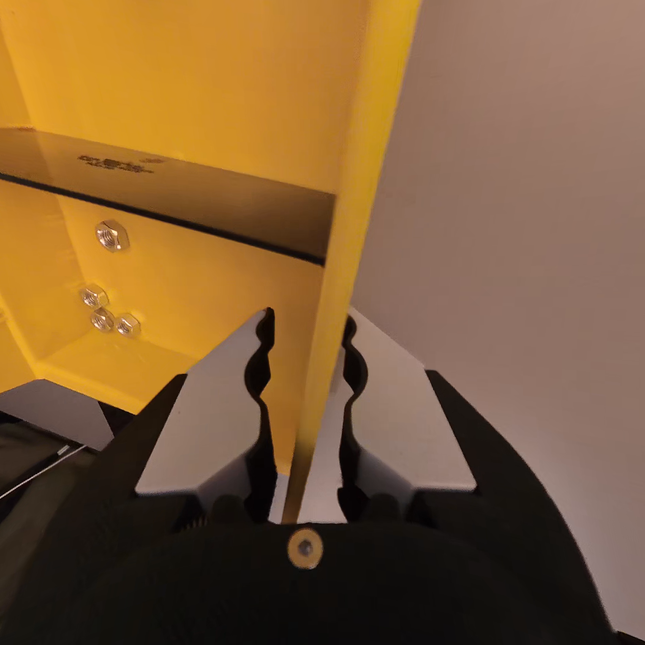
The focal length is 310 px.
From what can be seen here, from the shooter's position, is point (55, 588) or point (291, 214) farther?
point (291, 214)

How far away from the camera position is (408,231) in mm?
141

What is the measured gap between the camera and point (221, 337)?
20.1 cm

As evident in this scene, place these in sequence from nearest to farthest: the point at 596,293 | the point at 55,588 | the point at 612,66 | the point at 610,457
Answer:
1. the point at 55,588
2. the point at 612,66
3. the point at 596,293
4. the point at 610,457

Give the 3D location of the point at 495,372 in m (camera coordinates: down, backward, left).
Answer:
(0.027, -0.164, -0.091)

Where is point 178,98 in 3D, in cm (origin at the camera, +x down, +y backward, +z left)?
(-9.9, -13.8, 6.4)

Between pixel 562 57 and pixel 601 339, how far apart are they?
110 mm

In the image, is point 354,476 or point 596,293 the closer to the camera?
point 354,476

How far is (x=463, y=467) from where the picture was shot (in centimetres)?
6.7

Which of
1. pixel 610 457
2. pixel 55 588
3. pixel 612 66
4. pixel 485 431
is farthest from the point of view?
pixel 610 457

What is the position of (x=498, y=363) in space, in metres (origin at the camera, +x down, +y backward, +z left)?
(0.022, -0.161, -0.091)

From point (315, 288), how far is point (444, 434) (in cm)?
10.5

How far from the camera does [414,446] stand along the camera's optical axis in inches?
2.79

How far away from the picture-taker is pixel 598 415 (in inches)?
6.32

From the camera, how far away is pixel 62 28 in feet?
0.450

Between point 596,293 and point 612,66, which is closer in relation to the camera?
point 612,66

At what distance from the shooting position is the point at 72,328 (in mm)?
217

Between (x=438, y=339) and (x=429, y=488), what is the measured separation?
4.39 inches

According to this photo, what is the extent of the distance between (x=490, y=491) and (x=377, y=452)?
0.076 feet

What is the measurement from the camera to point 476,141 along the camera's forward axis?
0.120 m

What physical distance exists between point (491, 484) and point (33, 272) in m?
0.255

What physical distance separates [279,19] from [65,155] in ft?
0.337

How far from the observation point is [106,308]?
0.221 m
